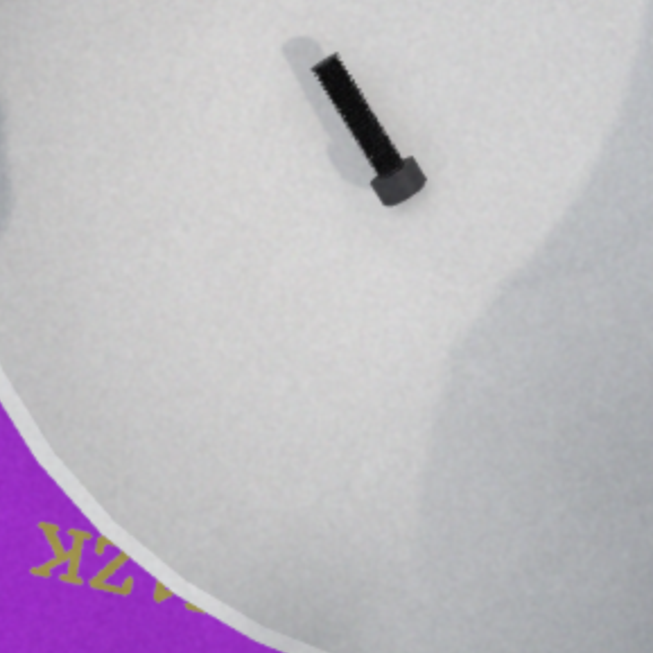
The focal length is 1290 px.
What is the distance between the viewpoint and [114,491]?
8.08 inches

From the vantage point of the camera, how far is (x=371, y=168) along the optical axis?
23.1 centimetres

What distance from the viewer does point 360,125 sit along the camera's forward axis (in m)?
0.23

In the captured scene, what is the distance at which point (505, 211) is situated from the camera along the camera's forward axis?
0.24 m

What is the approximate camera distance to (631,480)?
9.11 inches

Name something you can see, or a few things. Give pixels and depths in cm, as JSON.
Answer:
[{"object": "bolt", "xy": [369, 134], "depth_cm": 22.7}, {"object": "bowl", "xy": [597, 107], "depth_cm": 23.0}]

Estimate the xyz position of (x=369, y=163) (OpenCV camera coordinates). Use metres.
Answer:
(0.008, -0.029, 0.231)

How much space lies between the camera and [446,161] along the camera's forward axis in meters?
0.23

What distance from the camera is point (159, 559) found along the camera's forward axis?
0.20 m

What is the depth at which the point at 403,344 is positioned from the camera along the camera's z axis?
0.801 feet
